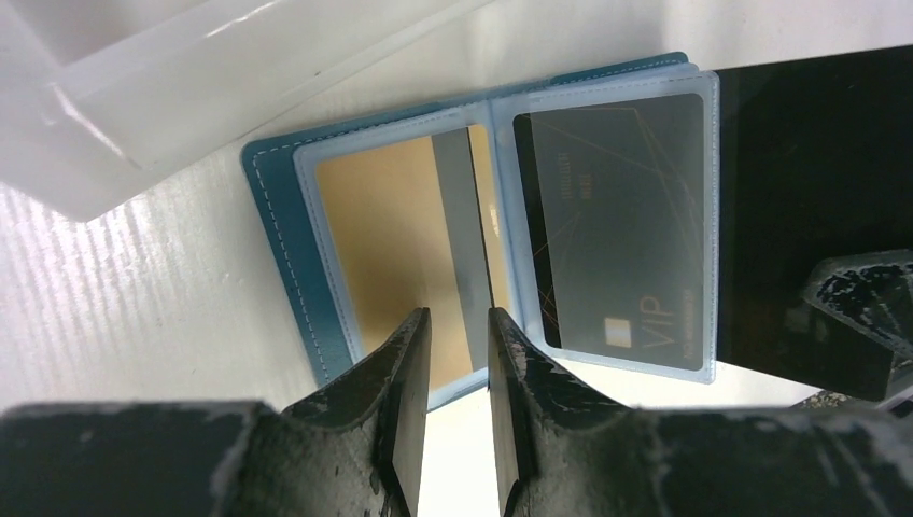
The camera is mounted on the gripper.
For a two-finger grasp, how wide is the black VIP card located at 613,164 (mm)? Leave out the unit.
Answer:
56
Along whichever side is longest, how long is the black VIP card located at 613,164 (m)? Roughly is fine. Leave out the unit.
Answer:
0.08
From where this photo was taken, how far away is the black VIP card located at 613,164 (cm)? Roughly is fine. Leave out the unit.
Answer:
13
